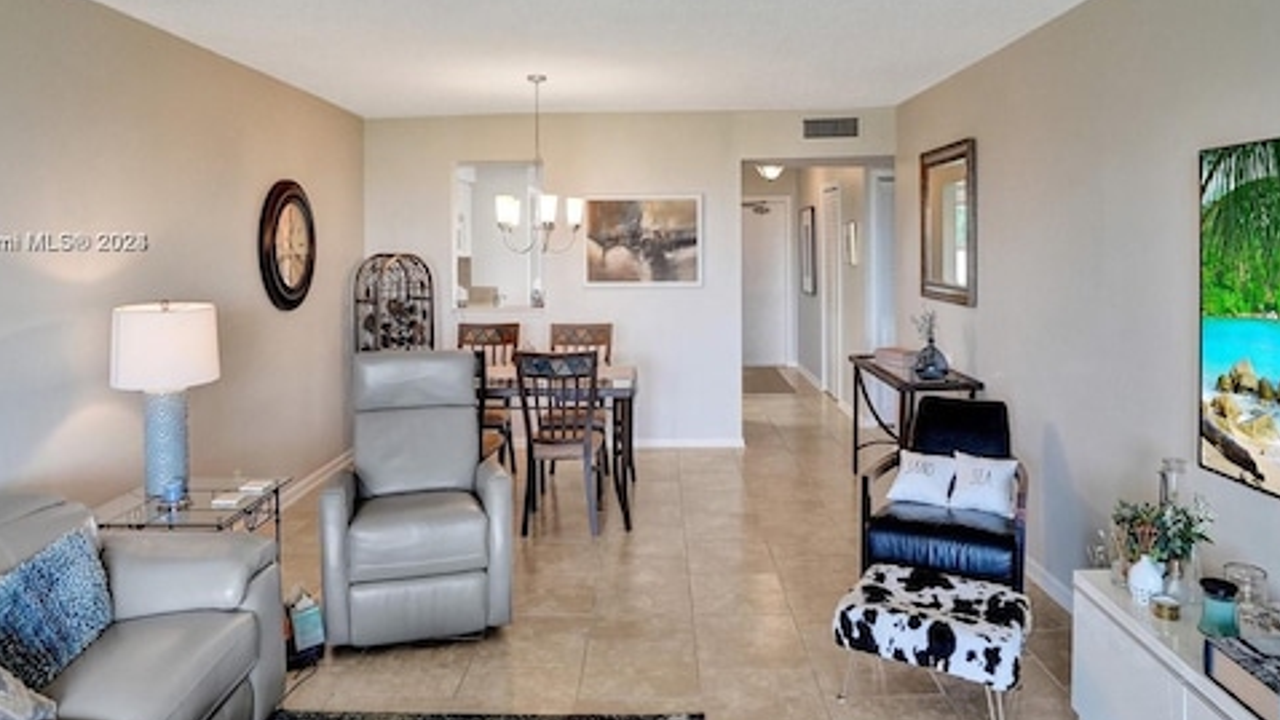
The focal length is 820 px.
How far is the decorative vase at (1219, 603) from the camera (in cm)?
217.0
